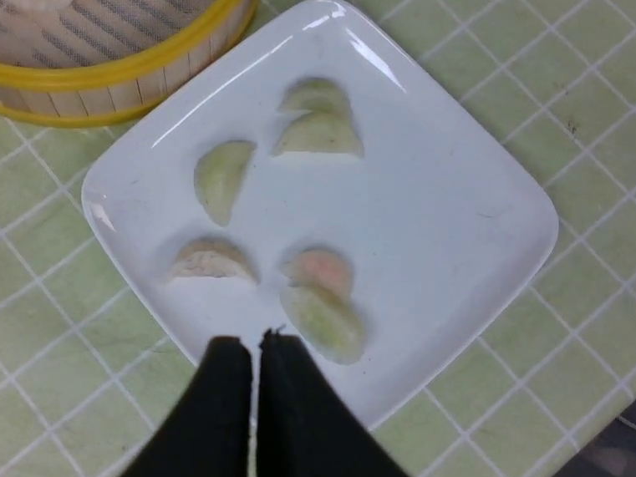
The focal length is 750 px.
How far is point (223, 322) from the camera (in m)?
0.459
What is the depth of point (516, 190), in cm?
47.8
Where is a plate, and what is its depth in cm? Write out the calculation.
Pixel: (432, 211)
Edge pixels: (185, 85), (450, 360)
Apparent span = sqrt((450 - 185)^2 + (360 - 85)^2) = 382 px
True span ≈ 23.6 cm
Depth = focal length * true span / apparent span = 750 * 23.6 / 382 = 46.3 cm
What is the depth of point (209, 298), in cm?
46.2
